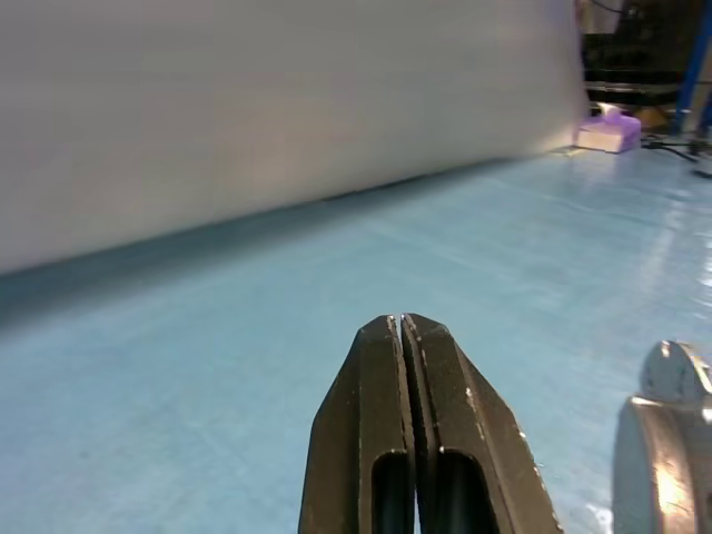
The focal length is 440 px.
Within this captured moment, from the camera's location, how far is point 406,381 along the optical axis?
0.246 feet

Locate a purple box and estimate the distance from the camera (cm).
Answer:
(609, 129), 88.1 cm

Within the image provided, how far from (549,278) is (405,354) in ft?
1.175

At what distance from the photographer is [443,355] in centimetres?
7.9

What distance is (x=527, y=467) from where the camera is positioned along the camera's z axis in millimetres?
62

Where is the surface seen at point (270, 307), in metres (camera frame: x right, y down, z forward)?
(-0.069, 0.029, 0.349)

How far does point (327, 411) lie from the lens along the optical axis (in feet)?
0.239

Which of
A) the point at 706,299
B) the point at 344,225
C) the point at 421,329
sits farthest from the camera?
the point at 344,225

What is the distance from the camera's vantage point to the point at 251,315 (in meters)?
0.339

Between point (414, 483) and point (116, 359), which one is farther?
point (116, 359)

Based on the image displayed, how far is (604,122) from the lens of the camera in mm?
901

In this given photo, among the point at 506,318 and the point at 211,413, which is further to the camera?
the point at 506,318

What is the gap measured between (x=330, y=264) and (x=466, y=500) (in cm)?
36.0

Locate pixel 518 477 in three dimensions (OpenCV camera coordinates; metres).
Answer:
(0.022, 0.029, 0.060)

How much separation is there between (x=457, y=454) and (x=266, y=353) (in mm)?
250

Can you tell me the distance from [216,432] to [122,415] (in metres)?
0.058

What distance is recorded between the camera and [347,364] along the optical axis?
3.26 inches

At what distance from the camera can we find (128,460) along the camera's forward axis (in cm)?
22.2
